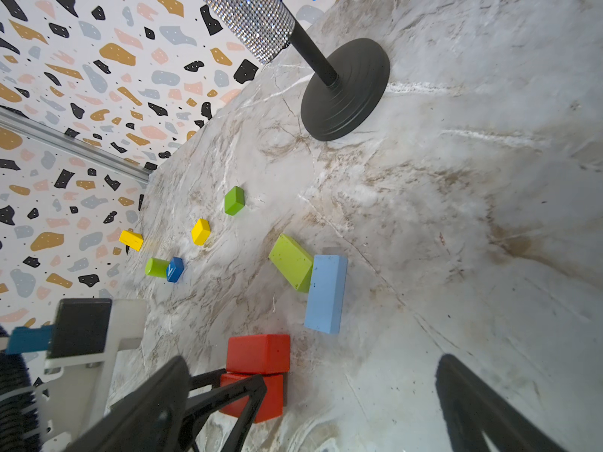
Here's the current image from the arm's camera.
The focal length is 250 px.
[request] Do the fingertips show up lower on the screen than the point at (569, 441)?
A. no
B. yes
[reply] A.
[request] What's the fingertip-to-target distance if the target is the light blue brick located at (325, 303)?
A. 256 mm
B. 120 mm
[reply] B.
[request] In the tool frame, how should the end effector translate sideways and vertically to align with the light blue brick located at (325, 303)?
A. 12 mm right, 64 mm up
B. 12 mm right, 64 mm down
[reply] B.
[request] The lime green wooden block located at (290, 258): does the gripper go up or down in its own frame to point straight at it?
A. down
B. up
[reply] A.
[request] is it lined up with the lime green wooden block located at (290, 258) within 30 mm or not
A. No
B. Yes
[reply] A.
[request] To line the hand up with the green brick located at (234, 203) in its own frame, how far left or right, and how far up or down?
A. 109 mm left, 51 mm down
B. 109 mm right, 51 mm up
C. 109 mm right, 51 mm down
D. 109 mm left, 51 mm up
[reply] A.
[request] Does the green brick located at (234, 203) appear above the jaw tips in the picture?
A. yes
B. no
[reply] A.
